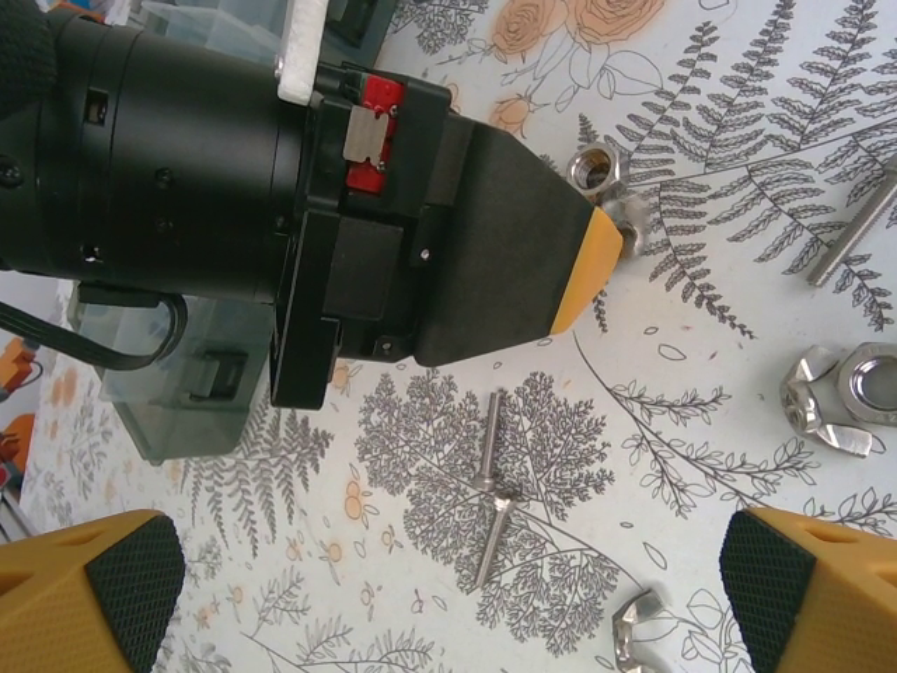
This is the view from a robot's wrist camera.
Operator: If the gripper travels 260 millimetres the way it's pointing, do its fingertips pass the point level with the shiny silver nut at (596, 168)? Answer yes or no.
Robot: yes
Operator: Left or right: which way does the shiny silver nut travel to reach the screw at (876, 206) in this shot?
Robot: right
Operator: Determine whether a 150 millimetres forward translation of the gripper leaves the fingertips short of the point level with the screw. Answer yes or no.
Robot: no
